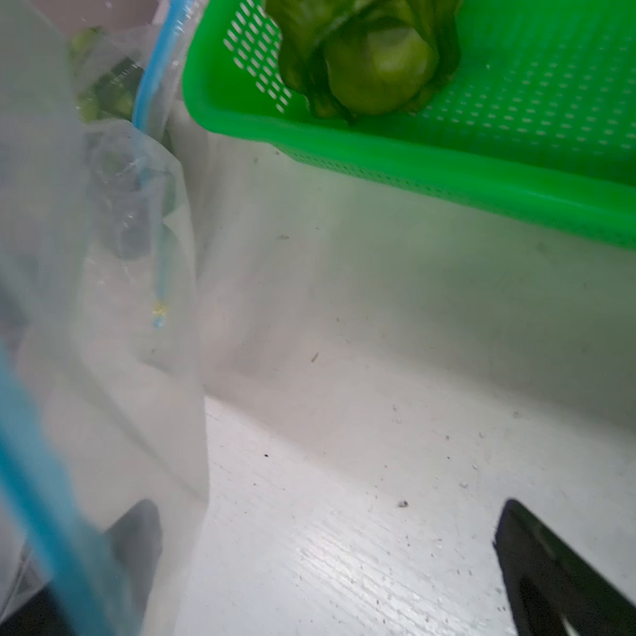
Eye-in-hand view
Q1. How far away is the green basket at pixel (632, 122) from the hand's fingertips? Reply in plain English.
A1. The green basket is located 10.6in from the end effector's fingertips.

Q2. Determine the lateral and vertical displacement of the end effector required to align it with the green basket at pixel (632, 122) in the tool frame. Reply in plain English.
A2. Aligning the claw with the green basket at pixel (632, 122) in the gripper's frame takes 7.1in right and 3.5in up.

